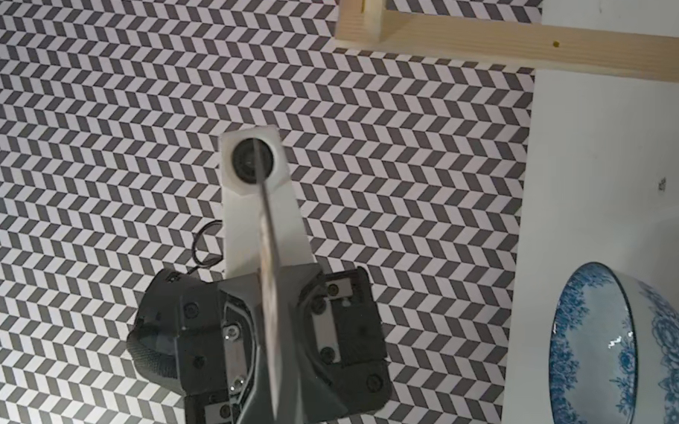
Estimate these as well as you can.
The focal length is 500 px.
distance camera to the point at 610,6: 51 centimetres.
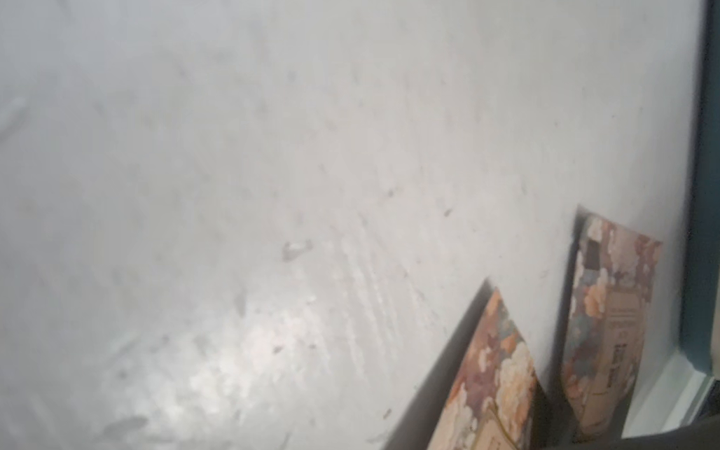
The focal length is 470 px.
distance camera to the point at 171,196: 6 centimetres.
